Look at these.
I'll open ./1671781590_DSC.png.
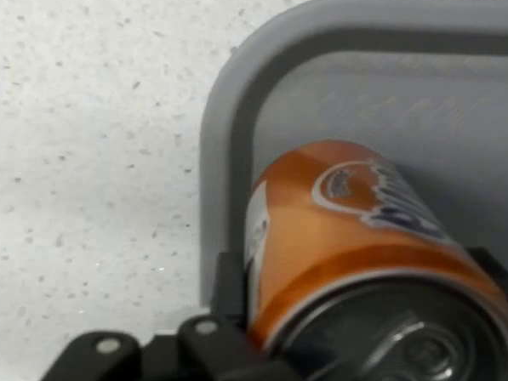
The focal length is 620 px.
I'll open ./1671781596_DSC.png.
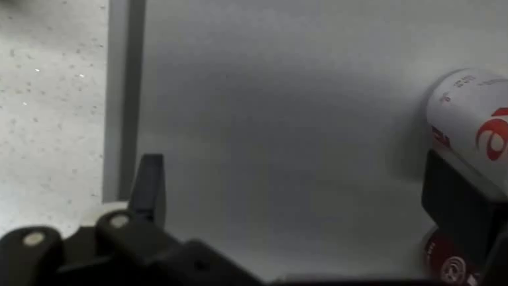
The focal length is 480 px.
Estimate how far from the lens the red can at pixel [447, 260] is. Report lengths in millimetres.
approximately 363 millimeters
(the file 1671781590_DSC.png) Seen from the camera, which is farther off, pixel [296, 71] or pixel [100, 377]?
pixel [296, 71]
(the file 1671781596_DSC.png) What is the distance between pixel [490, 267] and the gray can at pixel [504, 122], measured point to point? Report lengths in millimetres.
approximately 197 millimeters
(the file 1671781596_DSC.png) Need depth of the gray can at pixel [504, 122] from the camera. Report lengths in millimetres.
approximately 267 millimeters
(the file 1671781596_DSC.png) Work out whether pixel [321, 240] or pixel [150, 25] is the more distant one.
pixel [321, 240]
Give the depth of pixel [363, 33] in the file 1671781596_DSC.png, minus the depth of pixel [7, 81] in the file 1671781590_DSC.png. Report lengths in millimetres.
72 millimeters
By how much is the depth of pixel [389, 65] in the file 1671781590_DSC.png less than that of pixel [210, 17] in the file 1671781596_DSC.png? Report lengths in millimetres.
54 millimeters
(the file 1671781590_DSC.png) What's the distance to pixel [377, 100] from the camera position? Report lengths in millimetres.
approximately 245 millimeters
